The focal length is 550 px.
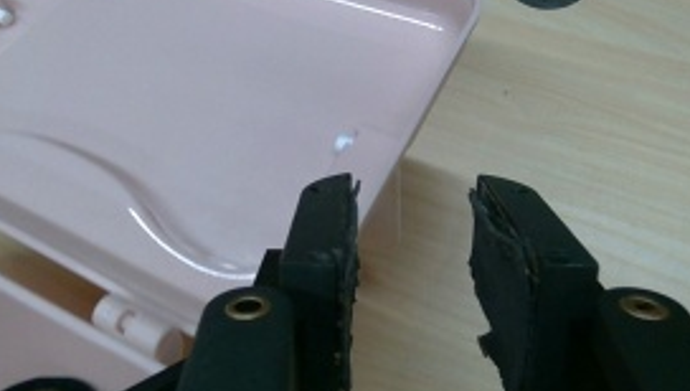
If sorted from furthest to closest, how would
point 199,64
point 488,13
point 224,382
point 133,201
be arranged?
1. point 488,13
2. point 199,64
3. point 133,201
4. point 224,382

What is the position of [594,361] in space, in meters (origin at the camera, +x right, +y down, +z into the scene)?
(0.031, 0.021, 0.068)

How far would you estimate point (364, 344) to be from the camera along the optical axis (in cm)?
24.9

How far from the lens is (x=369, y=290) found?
25.9 centimetres

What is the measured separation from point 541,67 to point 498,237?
23.7 centimetres

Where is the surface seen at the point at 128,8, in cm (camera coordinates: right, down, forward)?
(-9.3, -8.0, 23.7)

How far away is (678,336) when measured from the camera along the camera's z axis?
0.061m

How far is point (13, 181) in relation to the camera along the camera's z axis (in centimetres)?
19.2

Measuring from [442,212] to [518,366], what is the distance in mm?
194

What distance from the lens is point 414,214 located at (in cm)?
27.1

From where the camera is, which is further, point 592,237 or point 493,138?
point 493,138

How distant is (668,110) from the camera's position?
0.271 metres

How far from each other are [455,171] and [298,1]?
0.369 ft

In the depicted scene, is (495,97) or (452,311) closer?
(452,311)

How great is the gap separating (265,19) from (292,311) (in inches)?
7.04

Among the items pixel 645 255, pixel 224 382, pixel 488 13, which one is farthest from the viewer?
pixel 488 13

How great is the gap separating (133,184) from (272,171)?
1.92 inches

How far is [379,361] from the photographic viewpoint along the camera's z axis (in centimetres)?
24.5

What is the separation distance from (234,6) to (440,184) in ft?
0.417

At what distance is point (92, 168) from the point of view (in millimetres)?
193

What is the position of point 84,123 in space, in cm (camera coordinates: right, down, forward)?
(-9.7, -2.7, 20.8)

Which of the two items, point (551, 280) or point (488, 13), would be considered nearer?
point (551, 280)

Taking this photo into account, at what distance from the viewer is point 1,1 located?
0.237 metres
